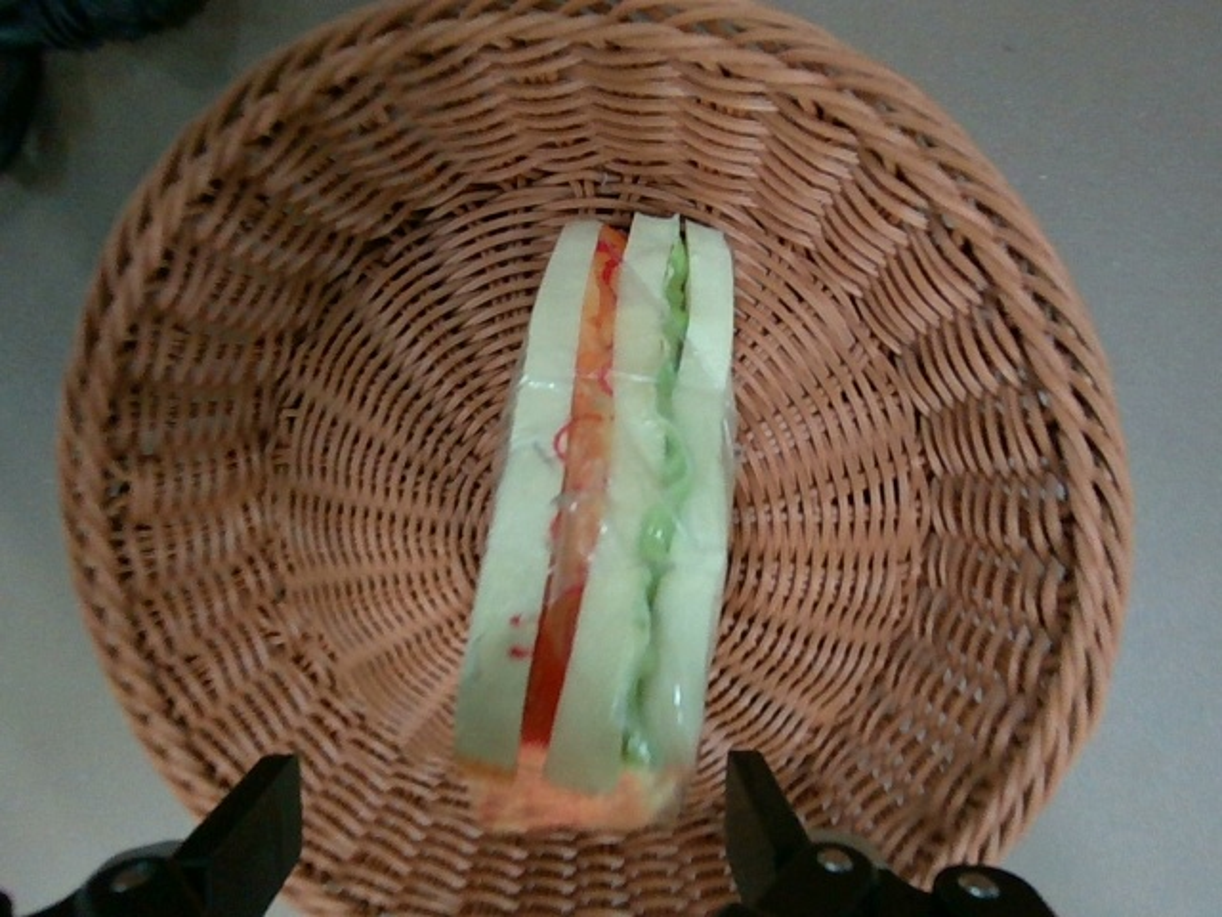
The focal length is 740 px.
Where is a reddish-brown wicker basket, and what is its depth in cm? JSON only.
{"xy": [230, 440], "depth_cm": 22.8}
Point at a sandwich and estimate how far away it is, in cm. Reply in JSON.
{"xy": [608, 516], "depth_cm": 16.3}
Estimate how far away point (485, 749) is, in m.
0.17
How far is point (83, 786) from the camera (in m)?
0.30
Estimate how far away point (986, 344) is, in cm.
19.0
